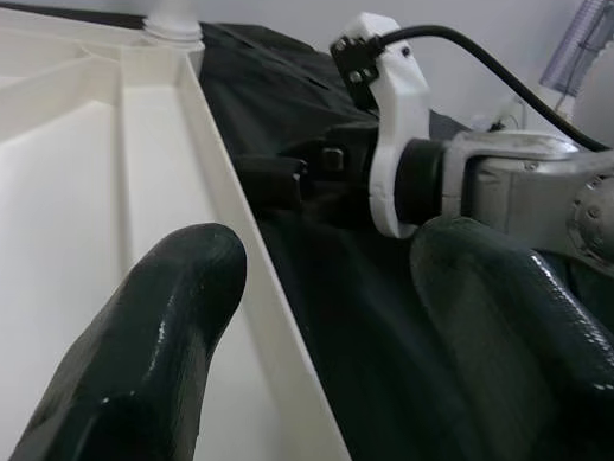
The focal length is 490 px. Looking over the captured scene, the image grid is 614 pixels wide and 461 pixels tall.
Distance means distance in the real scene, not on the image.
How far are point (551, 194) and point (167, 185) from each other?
184 millimetres

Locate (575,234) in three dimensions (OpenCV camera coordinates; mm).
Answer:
(117, 1, 215)

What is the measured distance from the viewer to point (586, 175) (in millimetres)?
209

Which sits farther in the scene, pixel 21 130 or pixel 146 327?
pixel 21 130

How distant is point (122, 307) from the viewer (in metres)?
0.07

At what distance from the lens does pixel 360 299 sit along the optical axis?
0.854 feet

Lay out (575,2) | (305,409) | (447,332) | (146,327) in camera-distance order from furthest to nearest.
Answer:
(575,2), (305,409), (447,332), (146,327)

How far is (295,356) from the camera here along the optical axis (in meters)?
0.17

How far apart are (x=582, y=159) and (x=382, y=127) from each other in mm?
89

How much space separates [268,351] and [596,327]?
0.13m

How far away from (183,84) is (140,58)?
0.114ft

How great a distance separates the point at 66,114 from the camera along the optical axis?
0.954ft

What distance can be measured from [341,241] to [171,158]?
0.363 feet

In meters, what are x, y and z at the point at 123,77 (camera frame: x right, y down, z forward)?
(-0.129, -0.108, 0.330)

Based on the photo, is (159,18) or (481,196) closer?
(481,196)

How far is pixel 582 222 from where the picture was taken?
212 mm

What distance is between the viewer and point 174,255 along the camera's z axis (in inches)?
3.14

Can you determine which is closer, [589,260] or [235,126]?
[589,260]

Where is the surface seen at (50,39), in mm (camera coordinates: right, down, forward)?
(-168, -125, 302)

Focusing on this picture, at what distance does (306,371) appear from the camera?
160 mm

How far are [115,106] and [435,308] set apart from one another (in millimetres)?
288

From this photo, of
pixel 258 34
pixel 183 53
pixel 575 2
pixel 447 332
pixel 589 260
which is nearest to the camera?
pixel 447 332

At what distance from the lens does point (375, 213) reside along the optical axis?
0.25 meters
